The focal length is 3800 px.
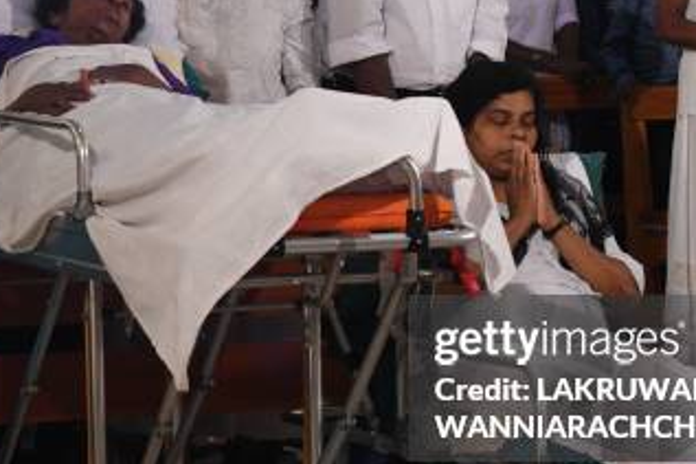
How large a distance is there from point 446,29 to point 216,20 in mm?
481

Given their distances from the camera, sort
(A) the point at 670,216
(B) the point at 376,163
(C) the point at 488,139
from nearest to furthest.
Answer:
(B) the point at 376,163
(C) the point at 488,139
(A) the point at 670,216

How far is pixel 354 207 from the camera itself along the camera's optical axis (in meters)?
5.40

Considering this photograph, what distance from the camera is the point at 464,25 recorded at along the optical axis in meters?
7.82

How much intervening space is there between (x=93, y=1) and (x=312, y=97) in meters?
1.20

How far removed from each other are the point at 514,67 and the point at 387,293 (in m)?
1.03

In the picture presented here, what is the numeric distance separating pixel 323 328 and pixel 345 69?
654 mm

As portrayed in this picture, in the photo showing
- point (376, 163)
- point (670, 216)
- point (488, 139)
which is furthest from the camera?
point (670, 216)

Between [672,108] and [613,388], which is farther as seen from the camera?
[672,108]

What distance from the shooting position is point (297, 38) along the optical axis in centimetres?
783

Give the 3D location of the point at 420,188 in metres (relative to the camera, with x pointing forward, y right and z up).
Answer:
(5.32, 0.10, 0.06)

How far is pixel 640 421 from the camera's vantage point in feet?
18.7

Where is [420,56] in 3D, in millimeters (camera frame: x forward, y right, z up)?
(7708, 147, 356)

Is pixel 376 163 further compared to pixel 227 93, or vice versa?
pixel 227 93

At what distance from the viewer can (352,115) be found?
5483 millimetres

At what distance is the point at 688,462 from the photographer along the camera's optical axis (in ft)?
18.1

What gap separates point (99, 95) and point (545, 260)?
94 centimetres

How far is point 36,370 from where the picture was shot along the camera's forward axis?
6624 mm

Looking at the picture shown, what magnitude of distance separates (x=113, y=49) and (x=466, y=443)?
35.4 inches

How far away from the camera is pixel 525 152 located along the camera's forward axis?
6.54 meters

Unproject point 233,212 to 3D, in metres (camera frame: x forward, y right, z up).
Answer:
(5.26, -0.16, 0.03)

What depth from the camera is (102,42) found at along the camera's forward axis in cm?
657

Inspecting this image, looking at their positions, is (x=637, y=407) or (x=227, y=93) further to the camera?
(x=227, y=93)
